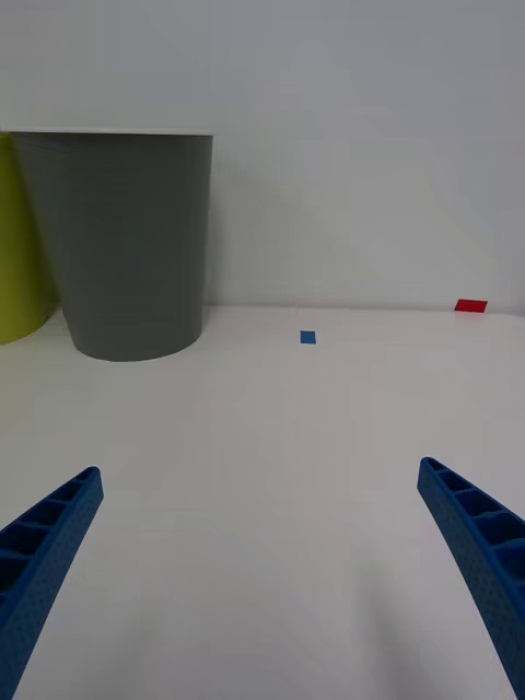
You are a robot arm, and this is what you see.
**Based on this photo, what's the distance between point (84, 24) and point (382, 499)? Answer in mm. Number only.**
583

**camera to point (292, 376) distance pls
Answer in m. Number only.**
0.454

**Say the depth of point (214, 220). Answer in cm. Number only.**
58.3

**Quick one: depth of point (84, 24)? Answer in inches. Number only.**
19.0

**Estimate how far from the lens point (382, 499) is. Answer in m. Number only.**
0.301

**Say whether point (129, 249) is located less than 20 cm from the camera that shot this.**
No.

